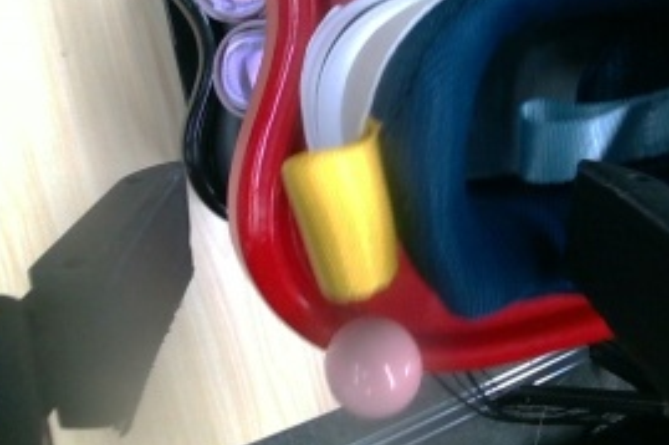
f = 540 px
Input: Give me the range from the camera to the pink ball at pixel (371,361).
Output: 16.5 cm from the camera.
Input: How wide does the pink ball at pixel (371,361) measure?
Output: 2.9 cm, roughly.
